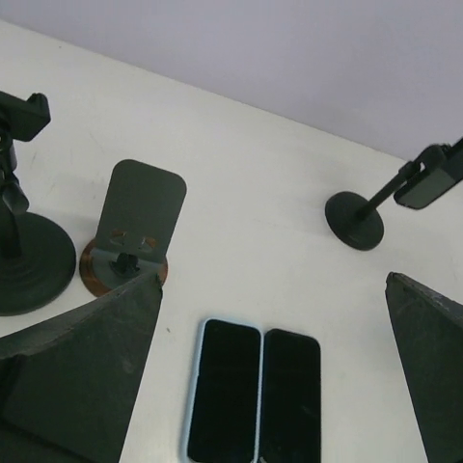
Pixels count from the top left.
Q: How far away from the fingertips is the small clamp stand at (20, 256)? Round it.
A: Something like 0.33 m.
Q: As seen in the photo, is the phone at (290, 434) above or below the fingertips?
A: In the photo, the phone at (290, 434) is below the fingertips.
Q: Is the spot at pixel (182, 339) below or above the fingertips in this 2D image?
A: The spot at pixel (182, 339) appears below the fingertips in the 2D image.
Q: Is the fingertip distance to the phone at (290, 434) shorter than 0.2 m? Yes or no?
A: no
